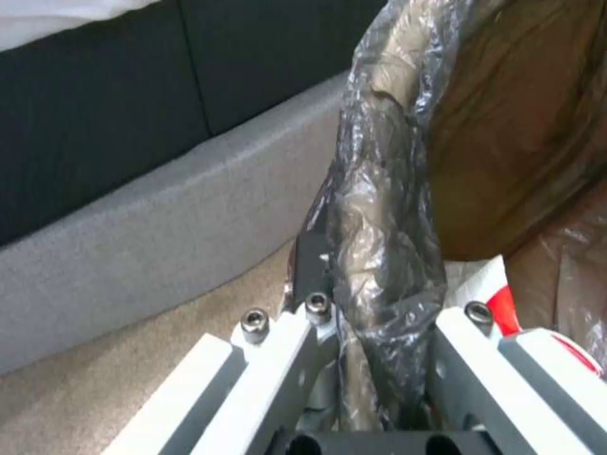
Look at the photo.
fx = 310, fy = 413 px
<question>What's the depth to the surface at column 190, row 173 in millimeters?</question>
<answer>approximately 372 millimeters</answer>
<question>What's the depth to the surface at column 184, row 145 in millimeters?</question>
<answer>approximately 369 millimeters</answer>
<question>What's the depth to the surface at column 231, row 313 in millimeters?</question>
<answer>approximately 465 millimeters</answer>
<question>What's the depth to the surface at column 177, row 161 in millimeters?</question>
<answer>approximately 372 millimeters</answer>
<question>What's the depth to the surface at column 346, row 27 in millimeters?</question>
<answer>approximately 441 millimeters</answer>
